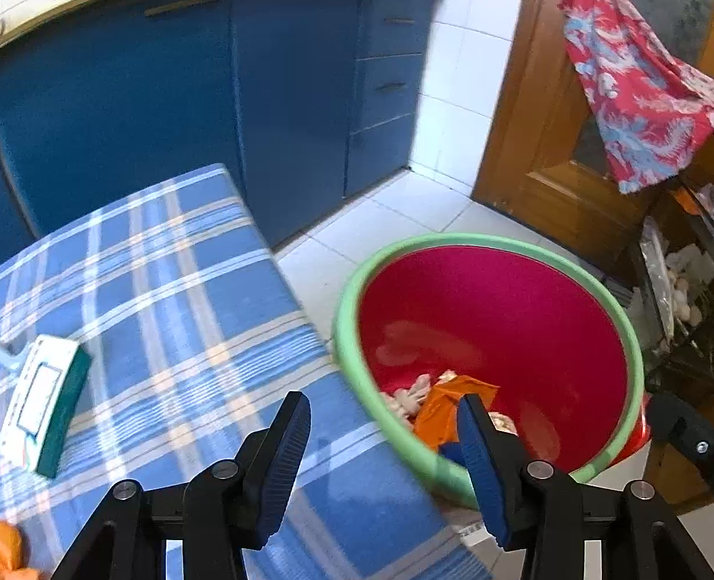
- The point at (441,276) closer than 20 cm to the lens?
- no
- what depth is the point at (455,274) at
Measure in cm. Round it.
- 34 cm or so.
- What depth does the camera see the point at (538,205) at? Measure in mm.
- Depth: 1126 mm.
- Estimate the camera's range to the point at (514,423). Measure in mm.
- Around 392 mm.
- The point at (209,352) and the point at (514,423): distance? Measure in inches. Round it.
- Roughly 14 in in a straight line.
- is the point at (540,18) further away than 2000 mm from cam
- no
